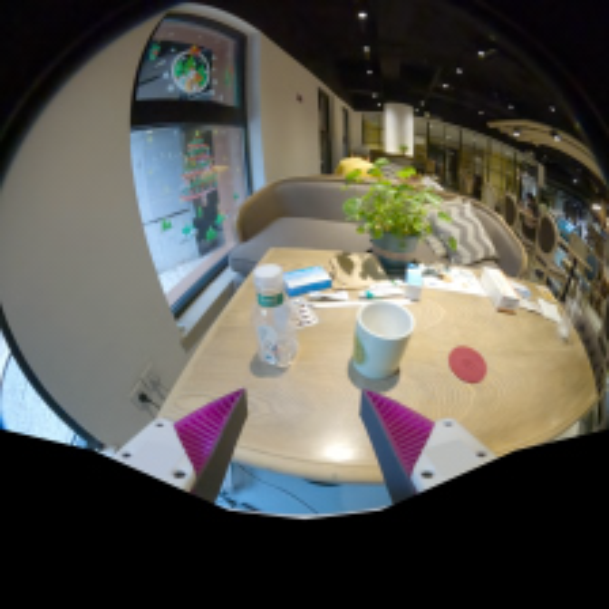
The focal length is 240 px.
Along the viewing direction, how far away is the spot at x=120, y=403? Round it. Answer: ~23 inches
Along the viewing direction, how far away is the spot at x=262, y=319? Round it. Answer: ~13 inches
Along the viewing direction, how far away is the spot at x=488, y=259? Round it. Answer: ~45 inches
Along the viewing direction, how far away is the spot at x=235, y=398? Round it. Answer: ~5 inches
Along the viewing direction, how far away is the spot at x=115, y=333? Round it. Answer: ~23 inches
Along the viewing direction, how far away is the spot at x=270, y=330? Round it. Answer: ~13 inches
